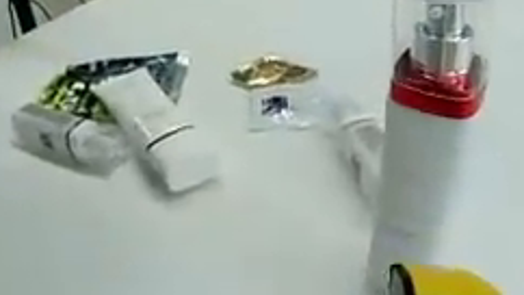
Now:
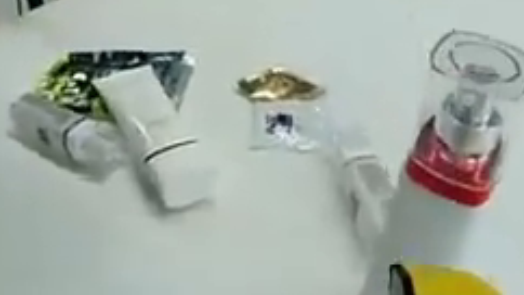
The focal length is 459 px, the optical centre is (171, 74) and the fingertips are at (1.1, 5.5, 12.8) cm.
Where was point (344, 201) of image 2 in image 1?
[345, 166]
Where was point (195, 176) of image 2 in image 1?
[197, 160]
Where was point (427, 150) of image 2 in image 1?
[407, 74]
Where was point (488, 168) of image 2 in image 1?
[470, 79]
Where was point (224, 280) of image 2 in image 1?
[231, 253]
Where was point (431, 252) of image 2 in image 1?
[427, 180]
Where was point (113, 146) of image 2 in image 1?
[115, 142]
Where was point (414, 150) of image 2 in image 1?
[395, 75]
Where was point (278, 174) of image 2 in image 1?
[277, 152]
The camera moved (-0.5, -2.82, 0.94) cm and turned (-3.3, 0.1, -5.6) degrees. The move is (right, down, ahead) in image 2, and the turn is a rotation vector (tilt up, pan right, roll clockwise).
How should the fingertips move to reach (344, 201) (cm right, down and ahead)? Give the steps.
Same point in image 1: (345, 166)
Lens distortion: large, but it mostly cancels out here
With the camera's turn undone = (345, 166) rotated by (3.3, -0.1, 5.6) degrees = (334, 155)
Shift in y = 155 - 201 = -46 px
Pixels from centre = 155 - 74 = 81 px
Depth = (focal length * move down - pixels from centre * move ahead) / shift = (459 * (-2.82) - 81 * 0.94) / (-46) = (-1294.38 - 76.14) / (-46) = -1370.52 / (-46) = 29.8 cm
Right of the camera ≈ 12.2 cm
Down from the camera ≈ 8.9 cm
Offset = (right, down, depth) - fingertips = (12.2, 8.9, 29.8) - (1.1, 5.5, 12.8) = (11.1, 3.4, 17.0) cm
Between the fingers? no
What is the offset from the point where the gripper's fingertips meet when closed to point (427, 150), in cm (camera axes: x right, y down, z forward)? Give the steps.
Same point in image 1: (407, 74)
Lens distortion: too large to triangulate
Estimated depth ≈ 14.8 cm
Right of the camera ≈ 9.4 cm
Down from the camera ≈ 2.8 cm
Offset = (right, down, depth) - fingertips = (9.4, 2.8, 14.8) - (1.1, 5.5, 12.8) = (8.3, -2.7, 2.0) cm
Between the fingers? no
